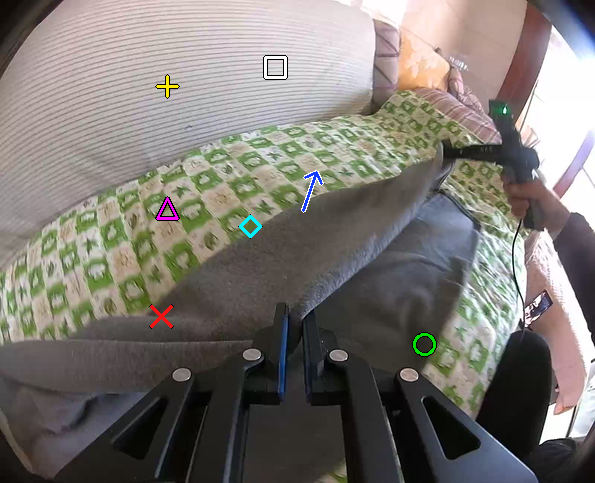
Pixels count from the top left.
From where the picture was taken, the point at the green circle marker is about 19.8 centimetres away.
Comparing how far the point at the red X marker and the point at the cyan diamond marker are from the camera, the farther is the point at the cyan diamond marker.
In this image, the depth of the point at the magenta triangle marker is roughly 25.4 centimetres.
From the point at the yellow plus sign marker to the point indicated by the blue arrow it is 27.9 centimetres.
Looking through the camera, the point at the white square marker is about 34.4 centimetres away.
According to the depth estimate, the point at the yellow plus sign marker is 24.4 centimetres from the camera.
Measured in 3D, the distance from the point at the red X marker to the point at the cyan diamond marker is 14.4 centimetres.
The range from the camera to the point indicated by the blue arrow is 32.7 centimetres.
